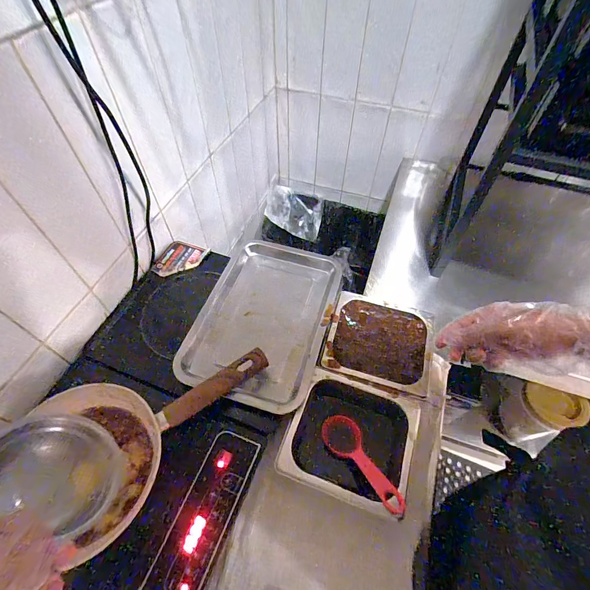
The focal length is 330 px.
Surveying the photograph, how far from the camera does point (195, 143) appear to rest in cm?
68.0

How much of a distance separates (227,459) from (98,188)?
0.44 m

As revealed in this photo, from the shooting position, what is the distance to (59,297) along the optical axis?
0.48m

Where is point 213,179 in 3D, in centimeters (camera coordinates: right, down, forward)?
(-20.2, -28.4, 81.0)

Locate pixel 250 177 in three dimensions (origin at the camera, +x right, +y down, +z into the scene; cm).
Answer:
(-13.9, -36.7, 102.8)

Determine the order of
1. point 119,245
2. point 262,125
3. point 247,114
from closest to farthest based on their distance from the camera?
point 119,245 < point 247,114 < point 262,125

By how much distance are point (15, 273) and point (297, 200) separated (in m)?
0.95

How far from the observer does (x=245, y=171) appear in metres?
0.97

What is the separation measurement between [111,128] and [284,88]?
672 millimetres

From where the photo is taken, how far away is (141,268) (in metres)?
0.62

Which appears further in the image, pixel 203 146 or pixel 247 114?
pixel 247 114

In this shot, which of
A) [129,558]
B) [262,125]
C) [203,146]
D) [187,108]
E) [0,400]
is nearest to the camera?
[129,558]

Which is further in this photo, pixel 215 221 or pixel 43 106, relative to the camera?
pixel 215 221

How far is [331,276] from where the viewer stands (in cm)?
61.6

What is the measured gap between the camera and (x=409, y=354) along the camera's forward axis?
0.54 meters

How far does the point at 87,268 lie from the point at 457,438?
1.21 meters

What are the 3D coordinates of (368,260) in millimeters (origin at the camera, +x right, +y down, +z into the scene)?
(226, -106, 1014)

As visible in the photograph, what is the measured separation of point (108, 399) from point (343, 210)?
3.246 feet

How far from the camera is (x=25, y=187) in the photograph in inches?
15.56

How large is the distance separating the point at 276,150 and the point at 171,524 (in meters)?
1.05

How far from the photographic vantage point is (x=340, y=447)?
1.558 feet

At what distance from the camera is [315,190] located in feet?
3.96

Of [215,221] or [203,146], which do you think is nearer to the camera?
[203,146]
